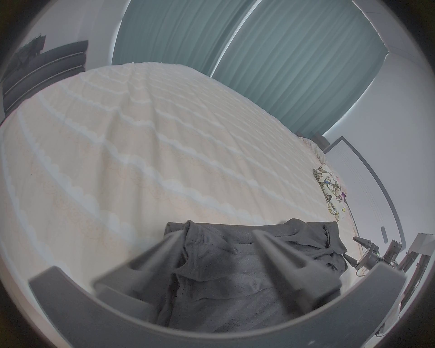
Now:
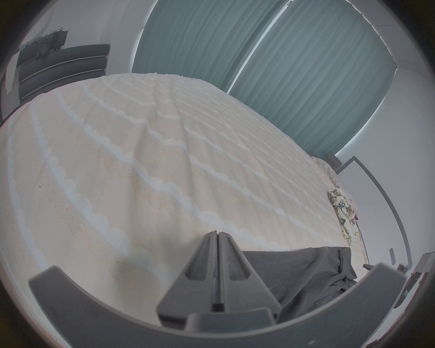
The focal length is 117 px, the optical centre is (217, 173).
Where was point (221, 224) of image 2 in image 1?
[184, 191]
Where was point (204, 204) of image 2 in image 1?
[168, 173]
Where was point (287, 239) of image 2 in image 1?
[260, 208]
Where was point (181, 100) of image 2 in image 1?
[156, 86]
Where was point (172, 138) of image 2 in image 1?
[142, 119]
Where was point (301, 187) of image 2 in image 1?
[281, 162]
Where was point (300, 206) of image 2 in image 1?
[278, 179]
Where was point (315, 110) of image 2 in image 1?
[301, 91]
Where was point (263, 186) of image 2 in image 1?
[234, 159]
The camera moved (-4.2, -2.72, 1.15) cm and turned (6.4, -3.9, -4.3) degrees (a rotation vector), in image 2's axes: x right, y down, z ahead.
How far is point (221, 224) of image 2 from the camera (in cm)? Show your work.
Same point in image 1: (184, 191)
Lens distortion: small
Corrected for the turn = (184, 191) rotated by (-6.4, 3.9, 4.3) degrees = (190, 202)
Shift in x = 190 - 221 = -31 px
Pixels from centre = 190 - 217 = -27 px
Depth = (focal length × move right - pixels from centre × move ahead) / shift = (117 × (-4.2) - (-27) × 1.15) / (-31) = (-491.4 - (-31.05)) / (-31) = -460.35 / (-31) = 14.9 cm
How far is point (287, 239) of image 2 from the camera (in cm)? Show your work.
Same point in image 1: (260, 208)
Lens distortion: too large to triangulate
Depth by eye ≈ 17.9 cm
